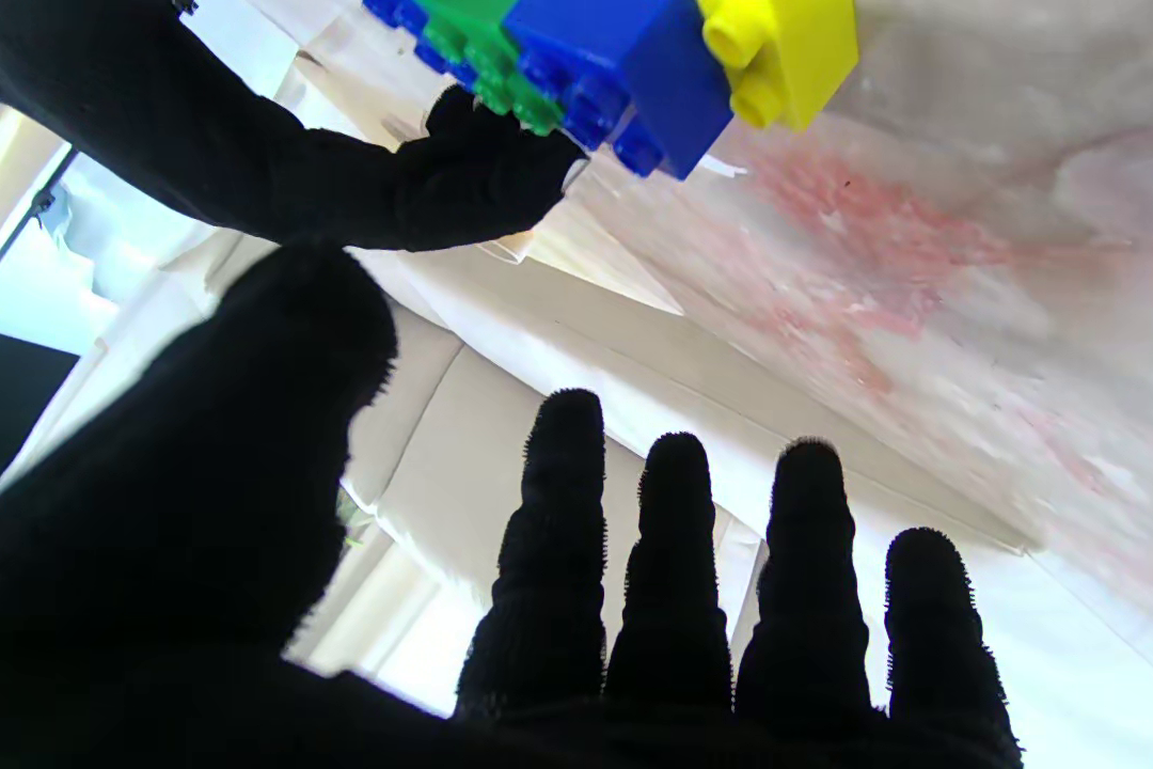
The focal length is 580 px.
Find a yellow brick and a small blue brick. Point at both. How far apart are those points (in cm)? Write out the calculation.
Yellow brick: at (780, 41), depth ≈ 9.4 cm
Small blue brick: at (615, 60), depth ≈ 9.1 cm
Gap across the image ≈ 2.7 cm
Depth gap = 9.4 − 9.1 = 0.3 cm
Total distance = √(gap across the image² + depth gap²) = √(2.7² + 0.3²) = 2.7 cm
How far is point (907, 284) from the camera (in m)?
0.20
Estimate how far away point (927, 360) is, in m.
0.25
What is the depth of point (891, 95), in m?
0.12
